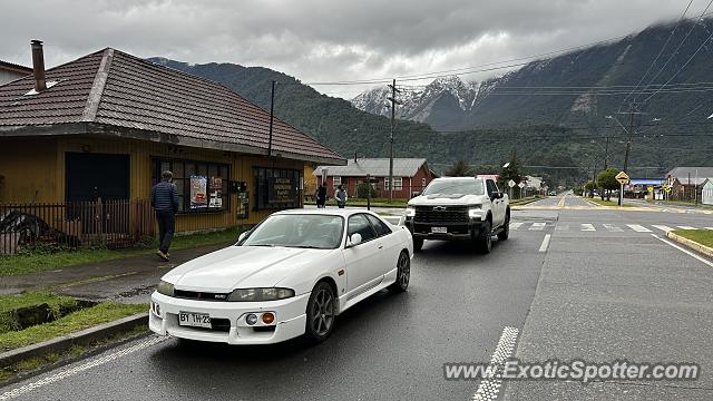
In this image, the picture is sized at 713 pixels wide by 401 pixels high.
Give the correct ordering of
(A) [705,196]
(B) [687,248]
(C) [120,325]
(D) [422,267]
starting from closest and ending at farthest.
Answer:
(C) [120,325]
(D) [422,267]
(B) [687,248]
(A) [705,196]

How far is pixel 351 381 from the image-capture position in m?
4.36

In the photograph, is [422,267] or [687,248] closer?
[422,267]

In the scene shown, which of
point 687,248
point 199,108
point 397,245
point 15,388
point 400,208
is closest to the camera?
point 15,388

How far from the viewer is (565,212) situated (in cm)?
3338

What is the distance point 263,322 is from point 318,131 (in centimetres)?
6541

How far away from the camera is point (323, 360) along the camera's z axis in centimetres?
487

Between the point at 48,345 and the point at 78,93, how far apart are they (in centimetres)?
987

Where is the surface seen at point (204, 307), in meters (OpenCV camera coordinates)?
(-1.39, 0.98, 4.76)

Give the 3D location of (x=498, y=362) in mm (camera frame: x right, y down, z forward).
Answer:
(1305, 1490, 4777)

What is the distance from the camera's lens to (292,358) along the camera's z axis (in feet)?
16.1

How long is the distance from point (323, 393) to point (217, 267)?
74.5 inches

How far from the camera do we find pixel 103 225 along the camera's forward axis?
1189cm

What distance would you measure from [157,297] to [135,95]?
10549 millimetres

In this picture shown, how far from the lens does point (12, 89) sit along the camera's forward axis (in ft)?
49.0

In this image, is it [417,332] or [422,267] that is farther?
[422,267]

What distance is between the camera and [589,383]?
4316 millimetres

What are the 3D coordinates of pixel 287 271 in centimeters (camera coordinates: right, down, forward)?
(-68, 70, 513)

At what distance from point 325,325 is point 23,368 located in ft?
9.17

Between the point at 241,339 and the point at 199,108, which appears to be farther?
the point at 199,108

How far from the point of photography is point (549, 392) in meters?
4.11

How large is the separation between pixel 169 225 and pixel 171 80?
862 cm

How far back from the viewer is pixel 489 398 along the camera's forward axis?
399cm
